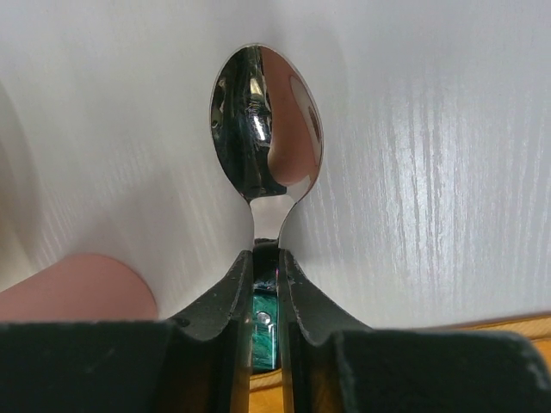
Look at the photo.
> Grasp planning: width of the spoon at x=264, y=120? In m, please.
0.038 m
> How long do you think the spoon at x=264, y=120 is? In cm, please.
5.4 cm
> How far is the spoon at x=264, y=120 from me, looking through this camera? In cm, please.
11.2 cm
